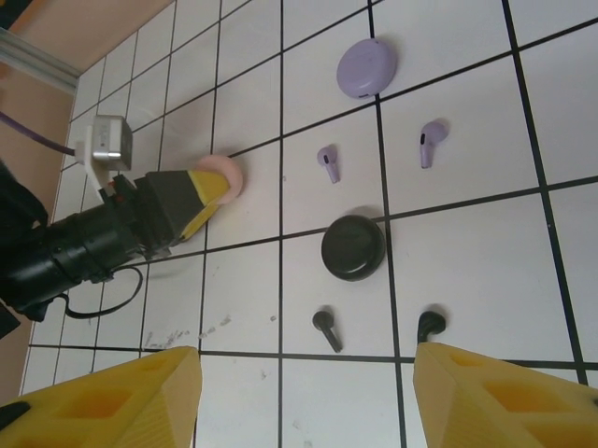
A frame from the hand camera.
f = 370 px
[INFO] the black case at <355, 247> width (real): 2 in
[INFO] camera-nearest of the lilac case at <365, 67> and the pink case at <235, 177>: the lilac case
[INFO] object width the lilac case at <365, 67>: 2 in
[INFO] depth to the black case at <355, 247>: 10 in
